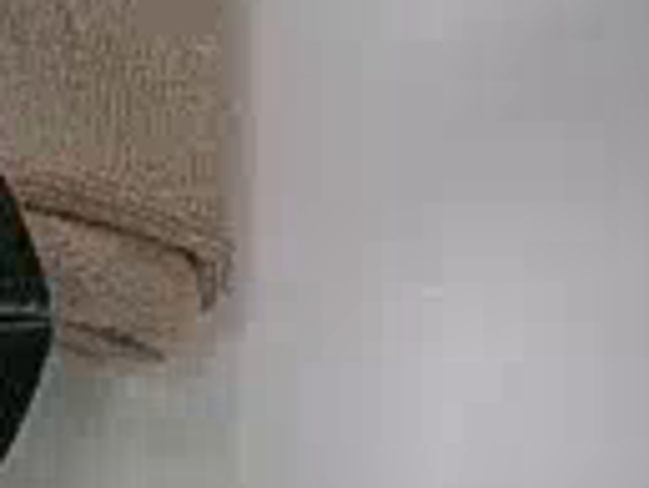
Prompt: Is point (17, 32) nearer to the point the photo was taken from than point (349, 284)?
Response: yes

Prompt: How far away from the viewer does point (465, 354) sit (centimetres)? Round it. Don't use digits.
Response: thirty centimetres

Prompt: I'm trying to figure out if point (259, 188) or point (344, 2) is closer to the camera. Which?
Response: point (259, 188)

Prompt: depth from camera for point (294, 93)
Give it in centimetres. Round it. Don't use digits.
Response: thirty-three centimetres

